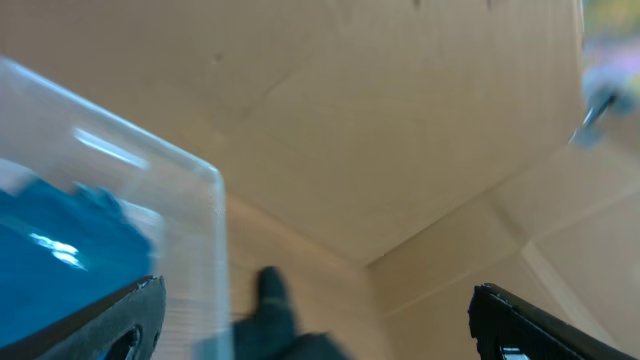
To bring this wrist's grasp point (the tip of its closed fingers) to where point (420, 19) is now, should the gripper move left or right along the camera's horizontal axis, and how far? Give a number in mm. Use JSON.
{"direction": "right", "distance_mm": 164}

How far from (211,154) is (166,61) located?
0.191m

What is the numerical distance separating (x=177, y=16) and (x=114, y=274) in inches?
13.64

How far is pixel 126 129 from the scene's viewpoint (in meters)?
0.388

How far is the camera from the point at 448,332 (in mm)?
825

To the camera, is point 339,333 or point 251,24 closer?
point 251,24

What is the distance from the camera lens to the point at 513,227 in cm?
83.9

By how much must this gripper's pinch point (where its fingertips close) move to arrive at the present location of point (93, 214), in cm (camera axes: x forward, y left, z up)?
(25.9, 24.9, -0.4)

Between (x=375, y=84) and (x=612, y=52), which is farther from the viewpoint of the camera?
(x=612, y=52)

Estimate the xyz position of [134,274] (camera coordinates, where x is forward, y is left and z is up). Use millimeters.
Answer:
(365, 211, -106)

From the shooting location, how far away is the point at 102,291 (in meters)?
0.331

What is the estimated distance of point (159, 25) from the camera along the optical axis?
1.482 feet

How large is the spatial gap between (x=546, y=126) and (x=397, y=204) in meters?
0.402

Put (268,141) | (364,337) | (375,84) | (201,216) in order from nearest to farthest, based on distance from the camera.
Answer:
(201,216) → (375,84) → (268,141) → (364,337)

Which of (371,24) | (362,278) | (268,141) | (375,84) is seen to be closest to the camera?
(371,24)

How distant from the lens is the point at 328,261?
85.6 centimetres

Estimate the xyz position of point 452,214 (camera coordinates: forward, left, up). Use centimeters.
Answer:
(95.0, -38.6, -9.9)

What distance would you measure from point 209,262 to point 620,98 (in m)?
0.974

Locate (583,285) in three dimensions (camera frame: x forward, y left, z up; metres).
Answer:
(0.708, -0.579, -0.231)

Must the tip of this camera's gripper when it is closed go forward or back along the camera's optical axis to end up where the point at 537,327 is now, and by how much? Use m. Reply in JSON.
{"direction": "back", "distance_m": 0.027}

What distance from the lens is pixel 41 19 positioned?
0.421 metres

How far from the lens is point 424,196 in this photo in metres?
0.863

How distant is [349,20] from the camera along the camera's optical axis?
50.4cm

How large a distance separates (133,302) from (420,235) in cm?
97.8

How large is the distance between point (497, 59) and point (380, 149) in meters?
0.281

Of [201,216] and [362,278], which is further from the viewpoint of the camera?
[362,278]

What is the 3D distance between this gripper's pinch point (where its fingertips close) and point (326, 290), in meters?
0.716
